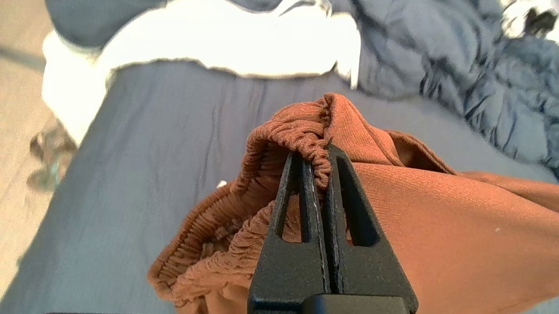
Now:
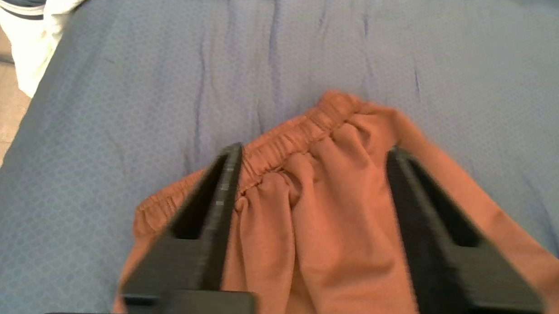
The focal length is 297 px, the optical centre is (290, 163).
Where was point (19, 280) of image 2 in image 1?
[89, 245]
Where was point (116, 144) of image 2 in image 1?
[154, 168]
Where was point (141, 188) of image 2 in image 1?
[167, 199]
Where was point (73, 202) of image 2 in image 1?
[125, 202]
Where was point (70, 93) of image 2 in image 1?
[126, 129]
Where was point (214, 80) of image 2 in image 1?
[219, 135]
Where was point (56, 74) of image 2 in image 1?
[117, 114]
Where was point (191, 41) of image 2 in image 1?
[207, 106]
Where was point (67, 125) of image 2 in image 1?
[123, 150]
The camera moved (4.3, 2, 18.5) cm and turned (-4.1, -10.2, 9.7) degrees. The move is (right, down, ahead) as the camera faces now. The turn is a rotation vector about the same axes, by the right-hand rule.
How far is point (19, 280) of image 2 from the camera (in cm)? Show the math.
Match in image 1: (89, 245)
Lens distortion: small
Without the rotation = (89, 245) rotated by (4.1, 10.2, -9.7) degrees = (174, 241)
Disparity in x = 174 − 19 = 155 px
Pixels from centre = 174 − 290 = -116 px
Depth = (focal length × move right − pixels from centre × move ahead) / disparity = (297 × 4.3 − (-116) × 18.5) / 155 = (1277.1 − (-2146)) / 155 = 3423.1 / 155 = 22.1 cm
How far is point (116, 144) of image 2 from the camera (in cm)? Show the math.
Match in image 1: (154, 168)
Lens distortion: small
Without the rotation = (154, 168) rotated by (4.1, 10.2, -9.7) degrees = (214, 164)
Disparity in x = 214 − 116 = 98 px
Pixels from centre = 214 − 290 = -76 px
Depth = (focal length × move right − pixels from centre × move ahead) / disparity = (297 × 4.3 − (-76) × 18.5) / 98 = (1277.1 − (-1406)) / 98 = 2683.1 / 98 = 27.4 cm
